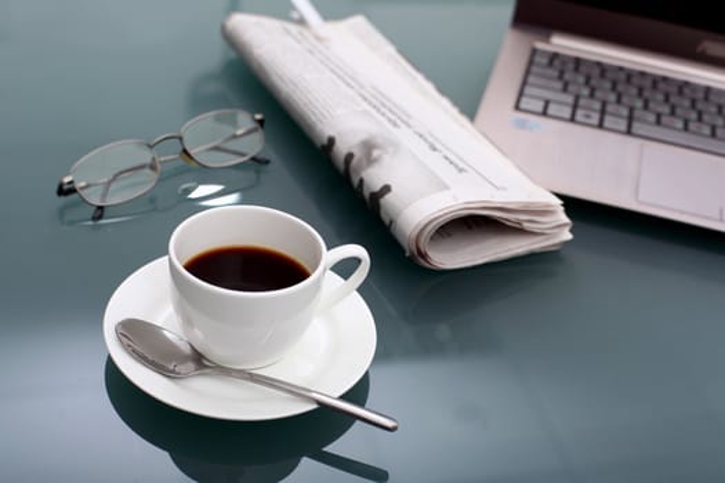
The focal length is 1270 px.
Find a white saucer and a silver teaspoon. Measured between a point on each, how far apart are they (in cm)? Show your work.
White saucer: pixel (236, 398), depth ≈ 62.8 cm
Silver teaspoon: pixel (194, 363), depth ≈ 64.0 cm
Offset in the image plane ≈ 2.8 cm
Depth offset = 64.0 − 62.8 = 1.2 cm
Straight-line distance = √(offset in the image plane² + depth offset²) = √(2.8² + 1.2²) = 3.0 cm
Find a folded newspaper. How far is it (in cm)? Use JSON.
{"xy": [399, 142], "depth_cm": 78.8}
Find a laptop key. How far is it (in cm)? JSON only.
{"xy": [548, 94], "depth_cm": 88.5}
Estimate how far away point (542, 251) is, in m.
0.782
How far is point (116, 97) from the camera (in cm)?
87.4
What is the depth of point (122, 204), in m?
0.774
